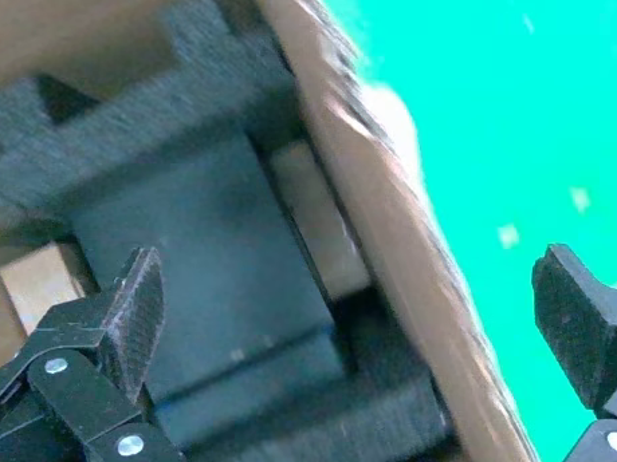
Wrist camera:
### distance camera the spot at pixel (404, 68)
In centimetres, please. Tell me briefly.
It's 45.1 cm away.

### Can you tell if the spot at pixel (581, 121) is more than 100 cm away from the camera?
Nope.

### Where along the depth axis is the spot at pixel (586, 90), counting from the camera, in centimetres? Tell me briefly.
44.3 cm or so.

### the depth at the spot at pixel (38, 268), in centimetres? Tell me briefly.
Somewhere near 43.5 cm.

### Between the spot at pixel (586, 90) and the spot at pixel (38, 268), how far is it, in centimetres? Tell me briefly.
Roughly 43.6 cm.

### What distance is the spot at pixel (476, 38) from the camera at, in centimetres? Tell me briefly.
44.7 cm, roughly.

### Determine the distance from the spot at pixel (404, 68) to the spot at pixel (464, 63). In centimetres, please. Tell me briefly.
4.6 cm or so.

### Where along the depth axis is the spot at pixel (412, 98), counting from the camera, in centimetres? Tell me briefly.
Close to 45.1 cm.

